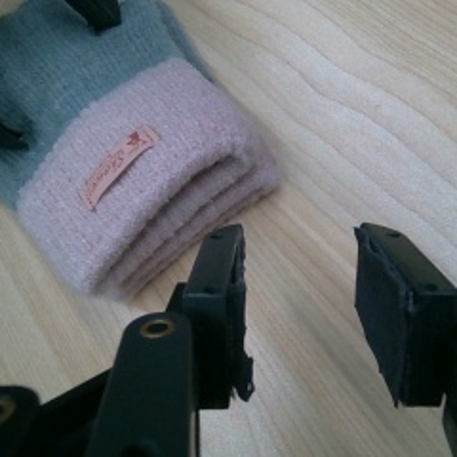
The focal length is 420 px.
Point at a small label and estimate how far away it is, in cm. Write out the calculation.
Pixel: (141, 138)
Edges: (82, 201), (149, 130)
Apparent size = √((149 - 82)² + (201 - 130)²) = 98 px
Real size ≈ 3.2 cm
Depth = focal length × real size / apparent size = 420 × 3.2 / 98 = 13.7 cm
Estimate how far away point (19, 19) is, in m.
0.19
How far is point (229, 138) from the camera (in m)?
0.14
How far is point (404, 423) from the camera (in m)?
0.13
